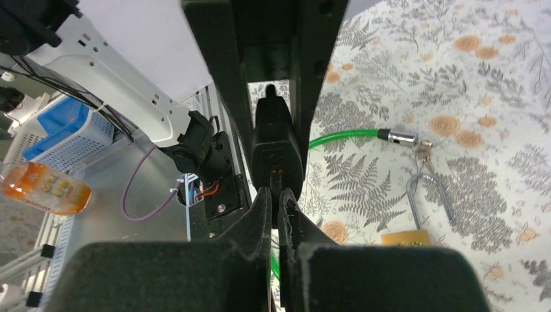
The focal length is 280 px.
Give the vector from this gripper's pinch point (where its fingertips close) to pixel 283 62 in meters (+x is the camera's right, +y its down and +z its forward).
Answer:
(0.004, -0.081, 0.031)

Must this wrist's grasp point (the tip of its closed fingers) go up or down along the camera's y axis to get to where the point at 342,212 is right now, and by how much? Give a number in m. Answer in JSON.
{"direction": "down", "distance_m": 0.062}

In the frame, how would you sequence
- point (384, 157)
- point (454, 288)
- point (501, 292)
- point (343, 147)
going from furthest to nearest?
point (343, 147) → point (384, 157) → point (501, 292) → point (454, 288)

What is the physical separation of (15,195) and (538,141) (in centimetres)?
93.9

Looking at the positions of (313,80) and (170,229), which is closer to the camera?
(313,80)

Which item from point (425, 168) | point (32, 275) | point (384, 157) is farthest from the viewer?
point (32, 275)

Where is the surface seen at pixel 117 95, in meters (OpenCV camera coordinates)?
(-0.206, -0.082, 0.359)

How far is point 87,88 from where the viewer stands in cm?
34.4

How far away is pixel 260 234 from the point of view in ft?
0.277

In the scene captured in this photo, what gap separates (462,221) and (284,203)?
0.334 m

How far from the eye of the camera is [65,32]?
0.980ft

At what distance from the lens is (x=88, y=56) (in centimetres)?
31.8

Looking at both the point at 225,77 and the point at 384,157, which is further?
the point at 384,157

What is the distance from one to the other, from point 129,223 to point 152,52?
1.300 ft

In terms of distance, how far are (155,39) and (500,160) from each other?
696 mm

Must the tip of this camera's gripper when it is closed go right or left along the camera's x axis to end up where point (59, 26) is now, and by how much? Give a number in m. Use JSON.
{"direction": "left", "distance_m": 0.232}

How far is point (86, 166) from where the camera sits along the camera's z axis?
2.628 feet

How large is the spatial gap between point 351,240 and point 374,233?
1.33 inches

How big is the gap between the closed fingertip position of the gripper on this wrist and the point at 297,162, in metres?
0.023

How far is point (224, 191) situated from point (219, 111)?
23.6 centimetres

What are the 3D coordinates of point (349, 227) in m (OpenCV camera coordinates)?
(0.103, 0.099, 0.408)

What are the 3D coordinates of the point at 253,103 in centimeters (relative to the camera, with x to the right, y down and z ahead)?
(-5.7, -12.8, 64.3)

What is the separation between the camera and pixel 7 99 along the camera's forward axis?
3.455 ft

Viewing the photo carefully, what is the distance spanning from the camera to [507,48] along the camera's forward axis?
453 mm

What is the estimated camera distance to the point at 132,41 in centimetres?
63.0

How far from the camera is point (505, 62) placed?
443 millimetres
